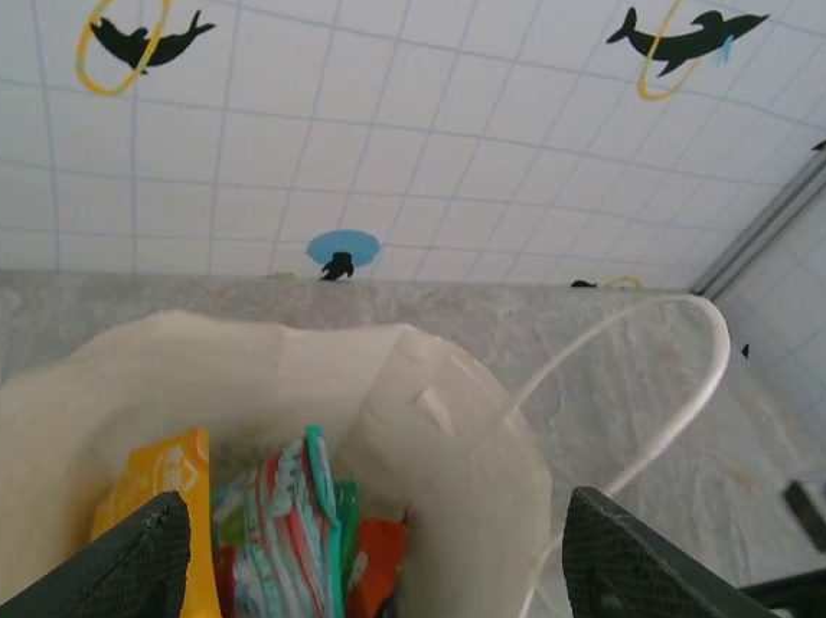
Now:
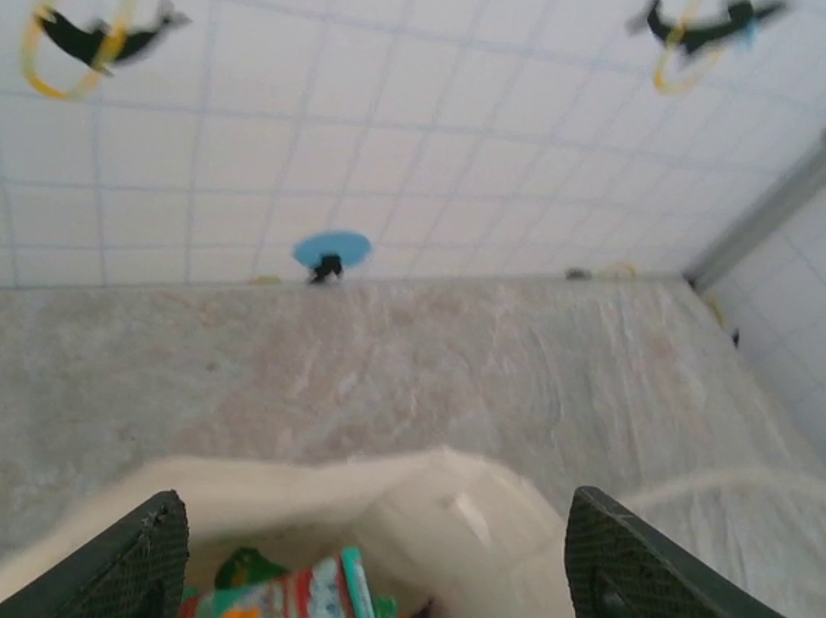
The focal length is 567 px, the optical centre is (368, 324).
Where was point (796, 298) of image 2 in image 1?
[802, 307]
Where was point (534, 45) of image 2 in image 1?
[520, 54]
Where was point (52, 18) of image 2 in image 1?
[99, 22]
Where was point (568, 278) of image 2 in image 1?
[573, 287]
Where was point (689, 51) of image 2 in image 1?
[668, 59]
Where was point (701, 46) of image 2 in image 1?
[678, 55]
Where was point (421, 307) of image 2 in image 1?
[427, 303]
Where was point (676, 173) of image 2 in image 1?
[671, 182]
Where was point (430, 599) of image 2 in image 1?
[406, 509]
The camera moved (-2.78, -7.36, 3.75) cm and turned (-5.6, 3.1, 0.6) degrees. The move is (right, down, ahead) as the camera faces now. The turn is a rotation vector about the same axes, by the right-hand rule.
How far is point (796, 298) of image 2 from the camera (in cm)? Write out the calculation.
Same point in image 1: (802, 307)
Lens distortion: small
With the camera's turn undone = (802, 307) rotated by (5.6, -3.1, -0.6) degrees = (758, 249)
Shift in y = 249 − 298 = -49 px
Pixels from centre = 249 − 324 = -75 px
Depth = (focal length × move down − pixels from centre × move ahead) ÷ shift = (567 × (-7.36) − (-75) × 3.75) ÷ (-49) = (-4173.12 − (-281.25)) ÷ (-49) = -3891.87 ÷ (-49) = 79.4 cm
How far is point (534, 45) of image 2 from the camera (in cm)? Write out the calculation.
Same point in image 1: (520, 54)
Lens distortion: small
With the camera's turn undone = (520, 54) rotated by (5.6, -3.1, -0.6) degrees = (492, -15)
Shift in y = -15 − 45 = -60 px
Pixels from centre = -15 − 324 = -339 px
Depth = (focal length × move down − pixels from centre × move ahead) ÷ shift = (567 × (-7.36) − (-339) × 3.75) ÷ (-60) = (-4173.12 − (-1271.25)) ÷ (-60) = -2901.87 ÷ (-60) = 48.4 cm
